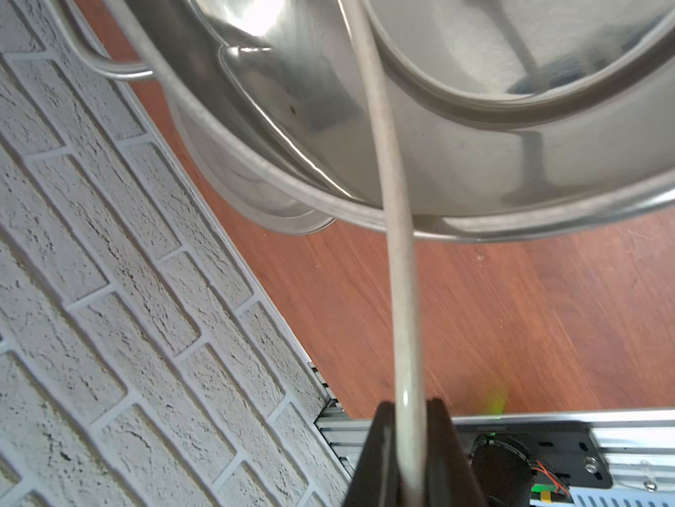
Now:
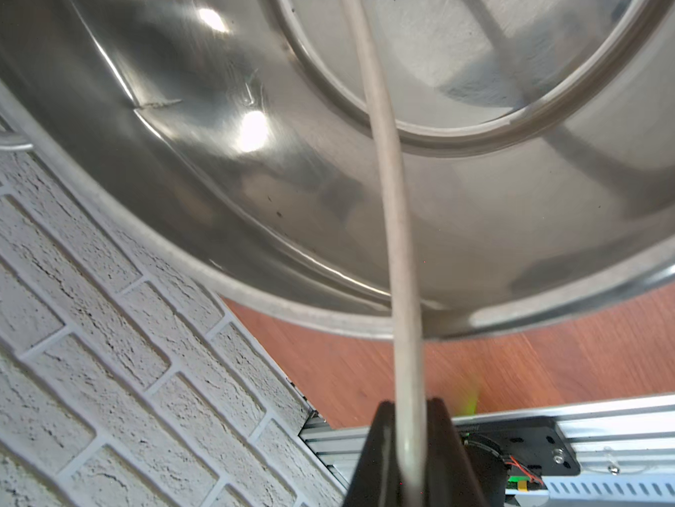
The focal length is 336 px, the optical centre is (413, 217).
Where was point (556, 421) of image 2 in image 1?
[591, 427]
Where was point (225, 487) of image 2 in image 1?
[242, 463]
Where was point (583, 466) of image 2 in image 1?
[616, 479]
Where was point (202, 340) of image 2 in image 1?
[231, 315]
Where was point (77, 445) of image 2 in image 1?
[110, 400]
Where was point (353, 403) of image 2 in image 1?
[375, 393]
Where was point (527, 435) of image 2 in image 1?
[558, 439]
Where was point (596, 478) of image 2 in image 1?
[629, 494]
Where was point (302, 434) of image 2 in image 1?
[317, 422]
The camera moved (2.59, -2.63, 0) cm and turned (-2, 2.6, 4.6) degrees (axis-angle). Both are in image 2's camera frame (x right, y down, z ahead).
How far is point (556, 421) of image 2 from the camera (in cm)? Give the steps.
Same point in image 1: (591, 427)
Lens distortion: small, but non-square pixels can throw off triangulation
Estimated depth: about 33.1 cm
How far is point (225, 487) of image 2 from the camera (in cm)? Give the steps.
Same point in image 1: (242, 463)
Lens distortion: small, but non-square pixels can throw off triangulation
Estimated depth: about 44.2 cm
